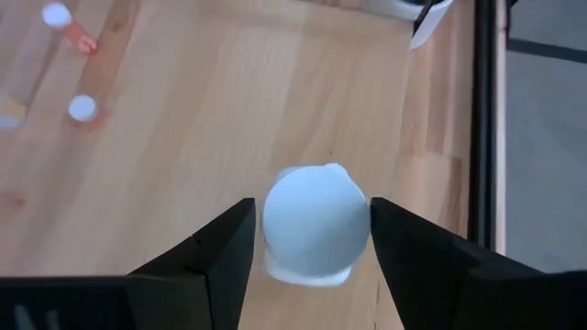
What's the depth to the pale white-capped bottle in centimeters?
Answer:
10.3 centimeters
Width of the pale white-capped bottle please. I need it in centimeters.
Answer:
3.7 centimeters
